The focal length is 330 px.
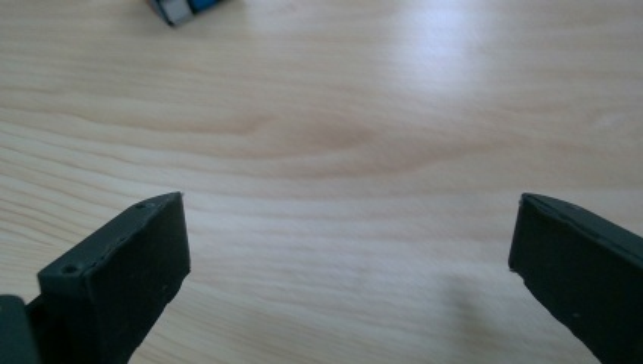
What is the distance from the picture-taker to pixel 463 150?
14.5 cm

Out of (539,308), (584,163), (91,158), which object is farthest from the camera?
(91,158)

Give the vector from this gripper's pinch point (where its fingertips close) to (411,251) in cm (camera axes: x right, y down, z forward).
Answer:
(2.6, 2.0, 1.2)

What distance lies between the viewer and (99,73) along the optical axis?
20.3cm

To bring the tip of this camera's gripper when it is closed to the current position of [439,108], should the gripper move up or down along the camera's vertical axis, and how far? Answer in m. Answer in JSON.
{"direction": "up", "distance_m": 0.042}

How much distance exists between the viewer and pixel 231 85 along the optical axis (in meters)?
0.18

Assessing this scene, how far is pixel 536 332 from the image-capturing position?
0.11 m

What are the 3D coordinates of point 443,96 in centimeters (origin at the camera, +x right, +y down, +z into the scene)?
(6.1, -4.2, 16.3)

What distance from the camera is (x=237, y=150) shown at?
0.522 feet

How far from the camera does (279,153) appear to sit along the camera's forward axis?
0.15 metres

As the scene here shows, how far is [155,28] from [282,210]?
173 millimetres

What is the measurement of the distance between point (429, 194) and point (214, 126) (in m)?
0.11

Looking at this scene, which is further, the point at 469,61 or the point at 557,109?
the point at 469,61

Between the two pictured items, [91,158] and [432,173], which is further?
[91,158]

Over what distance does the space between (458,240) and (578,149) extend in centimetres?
7.0

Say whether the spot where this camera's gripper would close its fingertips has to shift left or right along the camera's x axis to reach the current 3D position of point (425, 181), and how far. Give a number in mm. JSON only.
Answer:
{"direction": "right", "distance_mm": 36}

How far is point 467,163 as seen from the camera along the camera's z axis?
142mm

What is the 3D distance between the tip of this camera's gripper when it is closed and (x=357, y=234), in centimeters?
2.4

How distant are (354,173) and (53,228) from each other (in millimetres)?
137

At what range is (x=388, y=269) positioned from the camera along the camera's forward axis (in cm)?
12.2

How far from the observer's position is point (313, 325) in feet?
0.38

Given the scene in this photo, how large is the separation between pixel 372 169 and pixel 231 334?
0.281 feet

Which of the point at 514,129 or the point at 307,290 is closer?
the point at 307,290

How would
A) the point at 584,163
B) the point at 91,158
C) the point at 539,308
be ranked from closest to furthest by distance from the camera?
1. the point at 539,308
2. the point at 584,163
3. the point at 91,158

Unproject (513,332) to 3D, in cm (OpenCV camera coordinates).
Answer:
(6.3, 4.9, 10.7)

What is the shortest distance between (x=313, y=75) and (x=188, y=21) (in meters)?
0.11

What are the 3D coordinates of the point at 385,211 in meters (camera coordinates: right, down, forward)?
(0.027, 0.012, 0.134)
